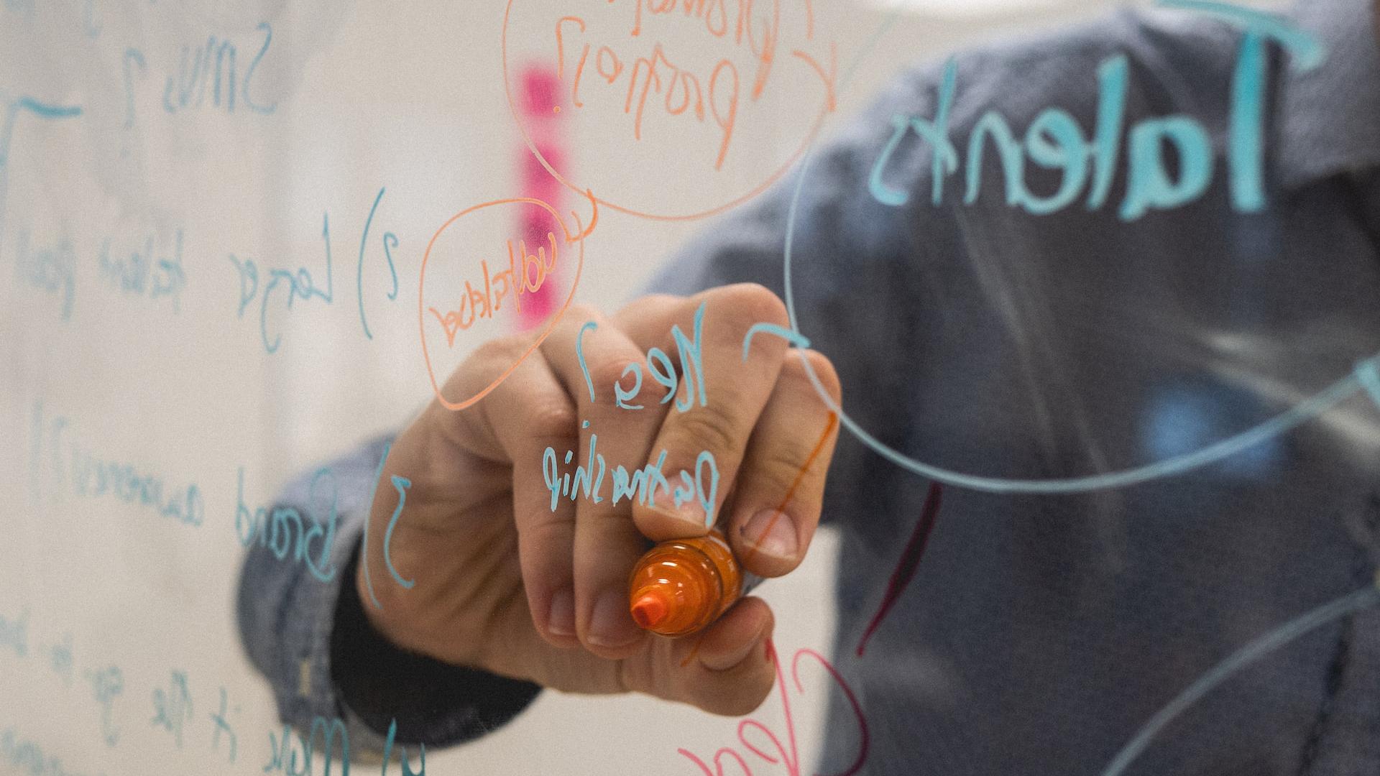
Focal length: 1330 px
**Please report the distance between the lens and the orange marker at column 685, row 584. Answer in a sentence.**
The camera is 250 mm from the orange marker at column 685, row 584.

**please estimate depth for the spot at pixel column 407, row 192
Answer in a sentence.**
It's roughly 324 mm from the lens.

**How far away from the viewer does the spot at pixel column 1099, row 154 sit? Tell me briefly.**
About 213 mm from the camera.

